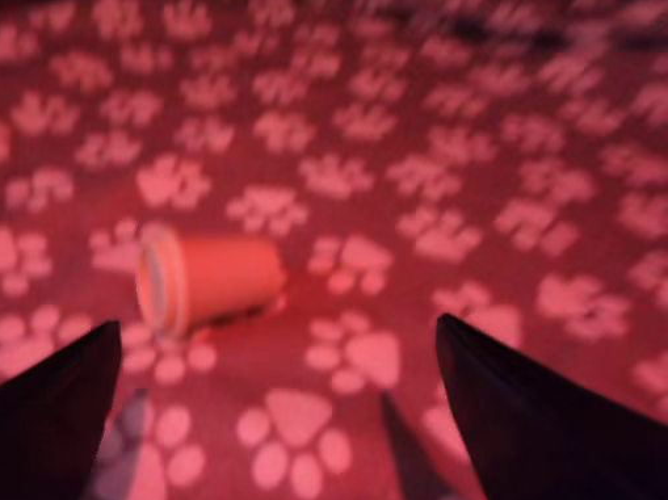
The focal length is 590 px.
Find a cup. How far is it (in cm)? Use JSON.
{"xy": [193, 281], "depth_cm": 18.2}
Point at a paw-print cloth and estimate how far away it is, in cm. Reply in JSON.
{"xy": [410, 101], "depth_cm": 32.8}
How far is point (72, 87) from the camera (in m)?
0.321
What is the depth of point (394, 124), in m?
0.309
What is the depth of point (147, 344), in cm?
19.5
